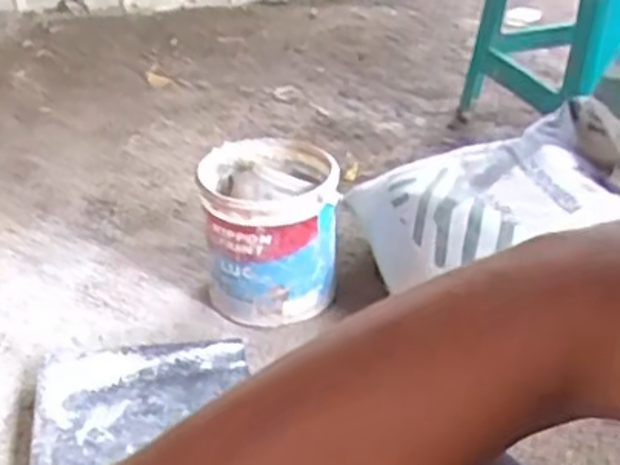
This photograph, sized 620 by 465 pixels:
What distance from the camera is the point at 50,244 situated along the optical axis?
1222 millimetres

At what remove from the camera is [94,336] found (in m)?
1.08

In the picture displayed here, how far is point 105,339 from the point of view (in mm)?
1077

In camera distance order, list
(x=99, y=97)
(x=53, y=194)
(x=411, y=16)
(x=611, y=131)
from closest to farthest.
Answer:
(x=611, y=131) < (x=53, y=194) < (x=99, y=97) < (x=411, y=16)

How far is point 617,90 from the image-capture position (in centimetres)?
99.1

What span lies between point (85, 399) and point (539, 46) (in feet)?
3.92

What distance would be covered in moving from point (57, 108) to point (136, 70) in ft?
0.74

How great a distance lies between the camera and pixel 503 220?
99.1 centimetres

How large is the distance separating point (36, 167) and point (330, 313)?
0.58 m

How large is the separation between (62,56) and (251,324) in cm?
89.7

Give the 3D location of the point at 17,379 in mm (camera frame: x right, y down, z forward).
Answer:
(-342, 172, 990)

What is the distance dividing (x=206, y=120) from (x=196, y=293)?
1.611ft

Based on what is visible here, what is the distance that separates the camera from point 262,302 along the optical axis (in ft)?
3.52

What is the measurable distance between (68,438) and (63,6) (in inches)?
54.66

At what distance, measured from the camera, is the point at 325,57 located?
5.756 ft

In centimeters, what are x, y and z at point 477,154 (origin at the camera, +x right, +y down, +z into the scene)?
(20.9, -9.7, 108.0)

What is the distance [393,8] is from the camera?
1.91 meters

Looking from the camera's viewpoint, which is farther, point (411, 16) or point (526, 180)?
point (411, 16)

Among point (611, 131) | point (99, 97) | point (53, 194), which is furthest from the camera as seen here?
point (99, 97)

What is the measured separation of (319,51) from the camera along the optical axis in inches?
69.49

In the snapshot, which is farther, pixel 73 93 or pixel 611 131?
pixel 73 93

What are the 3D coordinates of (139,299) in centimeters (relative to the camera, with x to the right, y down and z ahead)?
(-22.8, 8.9, 113.6)

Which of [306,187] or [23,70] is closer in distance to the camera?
[306,187]
